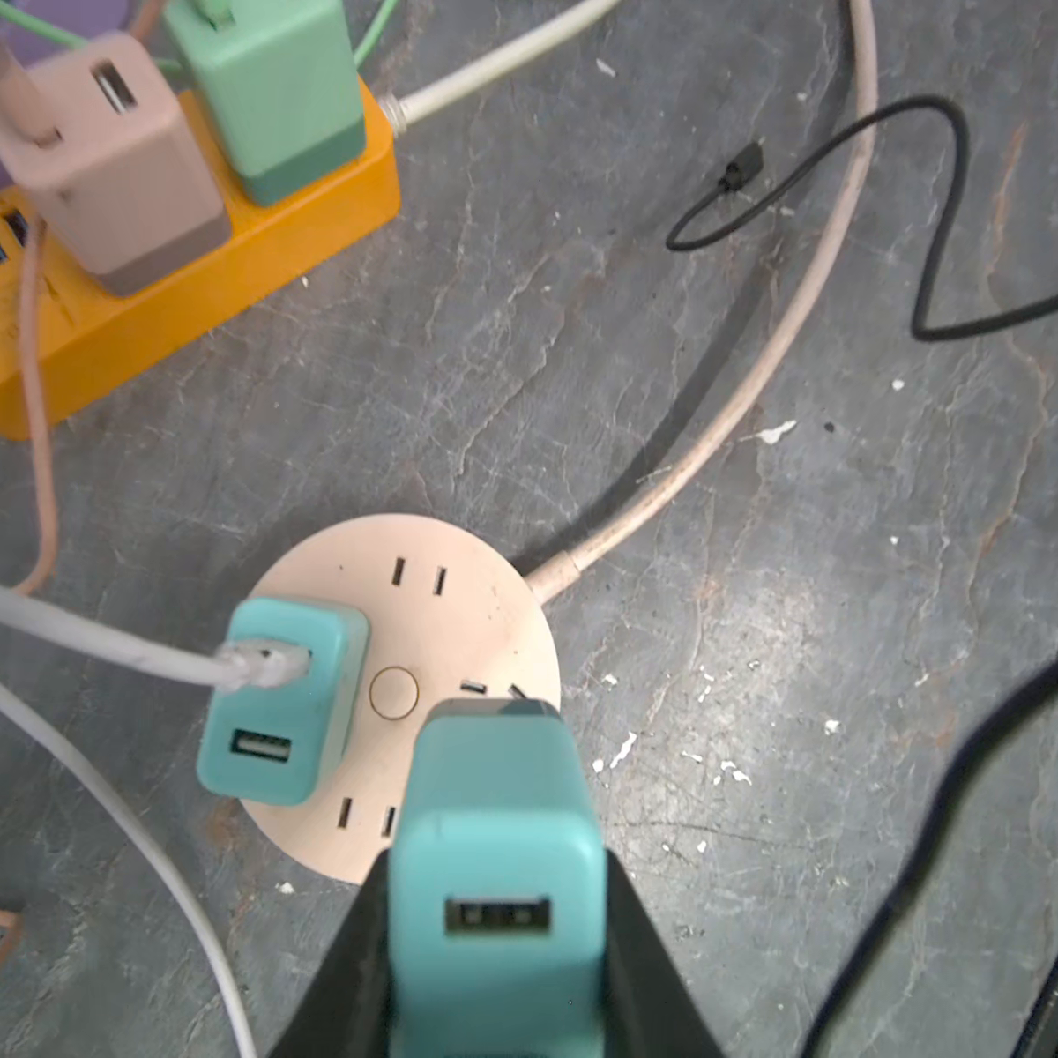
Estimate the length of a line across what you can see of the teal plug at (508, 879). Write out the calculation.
True size ≈ 2.5 cm
Endpoints: (387, 879), (607, 879)
Size in the image = 607 - 387 = 220 px
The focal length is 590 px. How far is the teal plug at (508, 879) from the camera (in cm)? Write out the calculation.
Distance = focal length * true size / size in the image = 590 * 2.5 / 220 = 6.7 cm
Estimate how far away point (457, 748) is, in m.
0.086
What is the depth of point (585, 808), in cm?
7.2
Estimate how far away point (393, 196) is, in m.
0.210
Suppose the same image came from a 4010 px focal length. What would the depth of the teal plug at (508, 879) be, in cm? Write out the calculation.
Distance = focal length * true size / size in the image = 4010 * 2.5 / 220 = 45.6 cm
